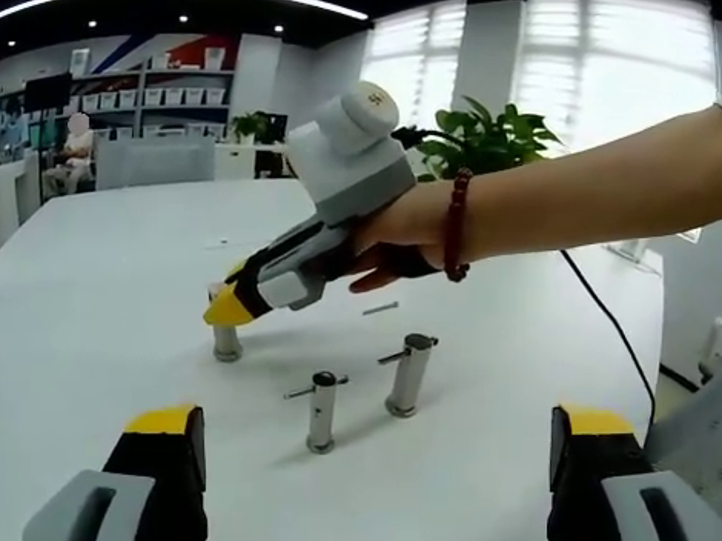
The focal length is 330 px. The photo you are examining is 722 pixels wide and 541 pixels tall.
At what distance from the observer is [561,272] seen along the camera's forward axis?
60.9 cm

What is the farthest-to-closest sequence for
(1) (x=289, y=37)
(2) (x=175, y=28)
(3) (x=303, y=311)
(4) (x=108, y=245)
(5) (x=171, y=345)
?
(1) (x=289, y=37) > (2) (x=175, y=28) > (4) (x=108, y=245) > (3) (x=303, y=311) > (5) (x=171, y=345)

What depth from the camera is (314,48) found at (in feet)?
15.313

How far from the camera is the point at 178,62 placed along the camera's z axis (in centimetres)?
369.1

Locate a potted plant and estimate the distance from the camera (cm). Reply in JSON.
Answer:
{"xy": [483, 139], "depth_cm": 76.7}

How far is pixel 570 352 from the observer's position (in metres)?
0.328

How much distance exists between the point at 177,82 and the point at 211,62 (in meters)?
0.615

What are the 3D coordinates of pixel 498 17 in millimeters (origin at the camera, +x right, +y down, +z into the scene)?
(1207, -2267, 2059)

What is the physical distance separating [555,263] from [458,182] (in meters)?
0.639

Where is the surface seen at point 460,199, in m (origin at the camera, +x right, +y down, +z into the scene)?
(0.055, -0.040, 0.173)

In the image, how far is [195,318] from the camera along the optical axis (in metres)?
0.299

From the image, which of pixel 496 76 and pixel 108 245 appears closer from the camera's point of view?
pixel 108 245

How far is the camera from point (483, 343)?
332mm

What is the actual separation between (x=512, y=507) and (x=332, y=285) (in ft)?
1.064

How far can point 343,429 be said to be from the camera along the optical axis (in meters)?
0.209

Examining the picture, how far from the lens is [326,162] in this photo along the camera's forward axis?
18.0cm

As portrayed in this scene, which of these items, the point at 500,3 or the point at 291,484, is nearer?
the point at 291,484

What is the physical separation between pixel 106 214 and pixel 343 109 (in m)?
0.679
